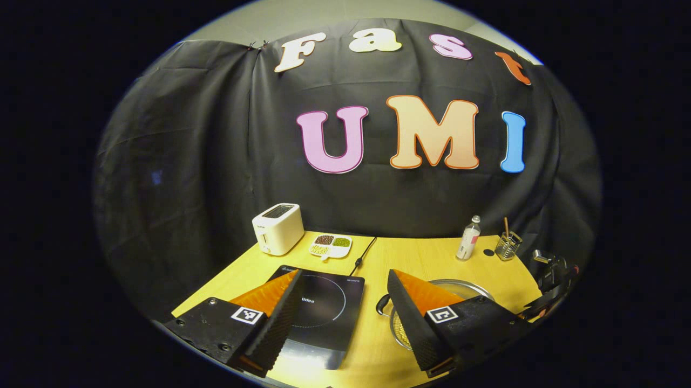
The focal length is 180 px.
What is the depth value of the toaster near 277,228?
Close to 53.7 cm.
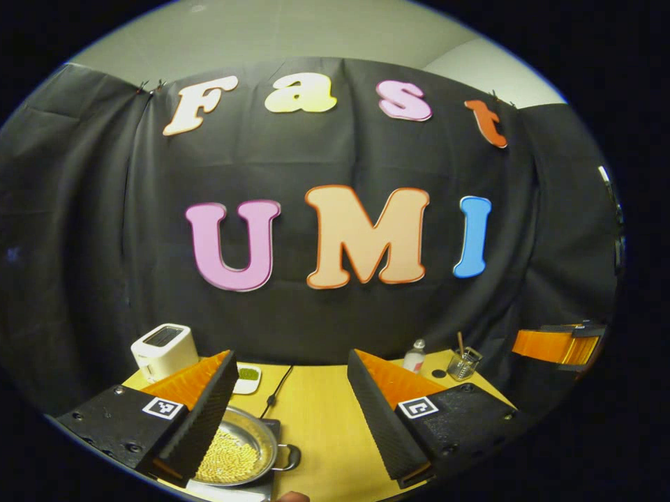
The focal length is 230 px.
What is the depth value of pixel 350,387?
Close to 54.5 cm.
